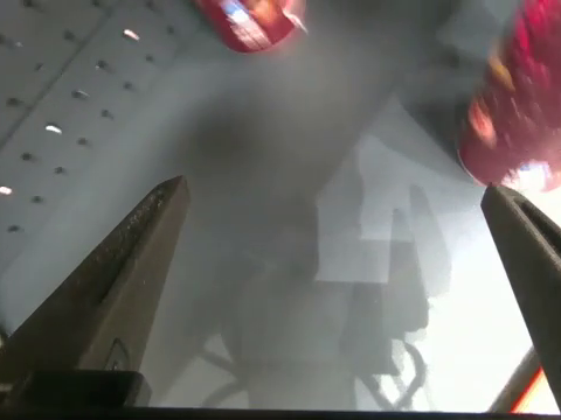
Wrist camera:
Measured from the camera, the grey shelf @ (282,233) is 23.1 centimetres away.
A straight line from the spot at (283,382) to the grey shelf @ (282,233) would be 8.3 centimetres long.
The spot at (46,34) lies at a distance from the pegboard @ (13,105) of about 4.4 centimetres.
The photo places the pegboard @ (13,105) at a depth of 22.5 centimetres.
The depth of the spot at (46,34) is 21.7 centimetres.
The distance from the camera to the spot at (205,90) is 27.2 centimetres.
